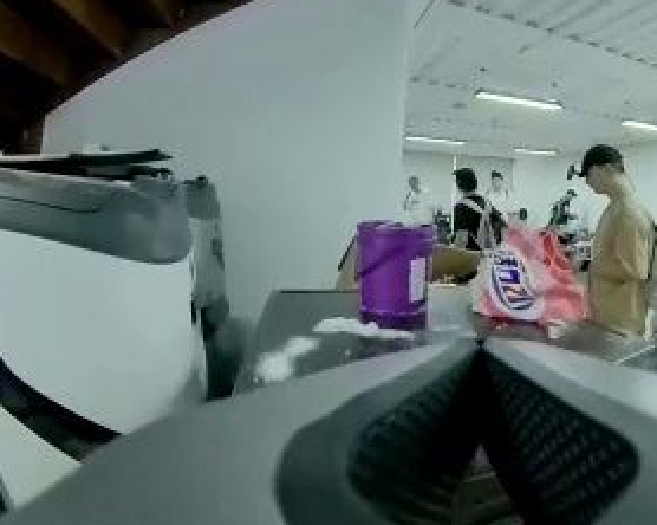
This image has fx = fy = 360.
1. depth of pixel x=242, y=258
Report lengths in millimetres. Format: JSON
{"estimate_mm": 1683}
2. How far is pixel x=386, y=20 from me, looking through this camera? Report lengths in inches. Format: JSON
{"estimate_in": 60.5}
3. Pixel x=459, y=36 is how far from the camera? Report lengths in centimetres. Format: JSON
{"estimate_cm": 244.6}
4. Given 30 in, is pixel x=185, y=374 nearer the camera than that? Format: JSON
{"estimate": true}
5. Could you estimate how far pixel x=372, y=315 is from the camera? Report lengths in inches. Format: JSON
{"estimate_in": 27.3}
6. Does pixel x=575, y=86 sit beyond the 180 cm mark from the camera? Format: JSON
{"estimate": true}
